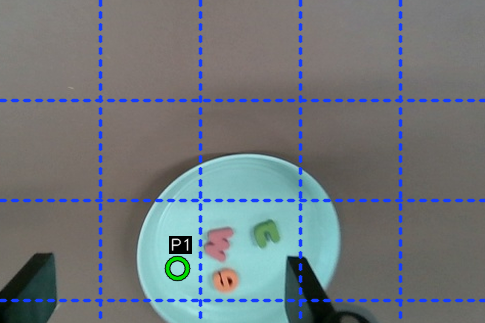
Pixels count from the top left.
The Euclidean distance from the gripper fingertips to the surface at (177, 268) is 10 in.
